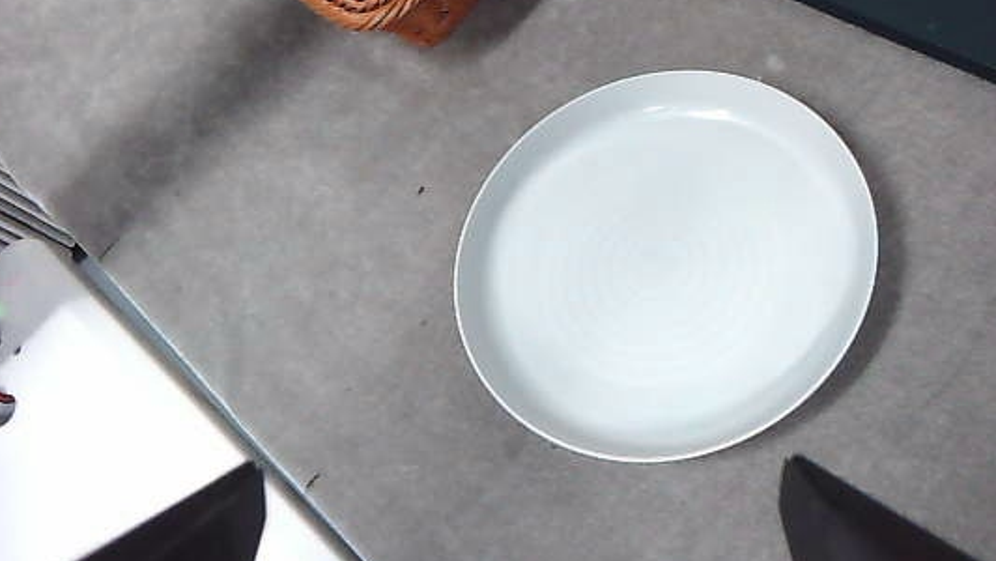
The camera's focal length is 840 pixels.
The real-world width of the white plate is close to 18.4cm.
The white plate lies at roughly 37.9cm from the camera.
